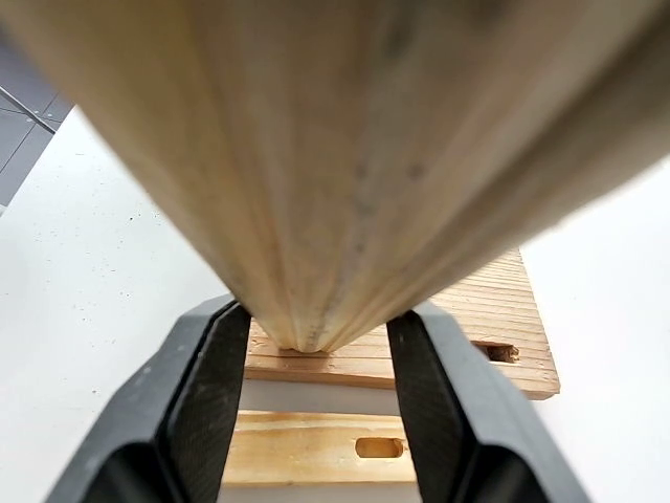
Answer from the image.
How far back from the lens is the surface at x=190, y=193, in inches? Tell me briefly.
The surface at x=190, y=193 lies at roughly 1.8 in from the camera.
How far back from the lens is the surface at x=518, y=215, in inches? Tell me briefly.
The surface at x=518, y=215 lies at roughly 1.8 in from the camera.
How far back from the lens is the surface at x=263, y=296, in inches? Tell me briefly.
The surface at x=263, y=296 lies at roughly 2.7 in from the camera.
How far back from the lens is the surface at x=166, y=344, in inches? Tell me briefly.
The surface at x=166, y=344 lies at roughly 2.7 in from the camera.
How far back from the lens is the surface at x=588, y=56, in inches? Tell me briefly.
The surface at x=588, y=56 lies at roughly 1.2 in from the camera.
How far back from the lens is the surface at x=199, y=110, in inches? Tell me briefly.
The surface at x=199, y=110 lies at roughly 1.4 in from the camera.
How far back from the lens is the surface at x=81, y=203, in inches? Tell me briefly.
Relative to the camera, the surface at x=81, y=203 sits at a depth of 8.1 in.
